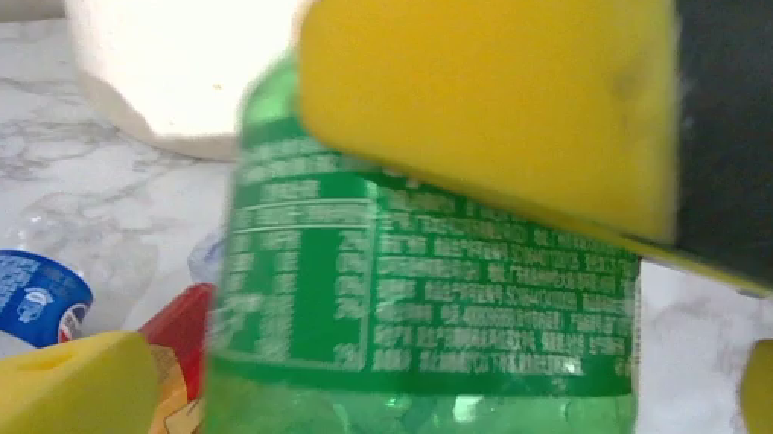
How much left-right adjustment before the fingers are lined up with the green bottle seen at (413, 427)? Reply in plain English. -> My estimate is 0.3 cm left.
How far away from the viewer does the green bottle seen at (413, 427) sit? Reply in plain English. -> That's 6.3 cm.
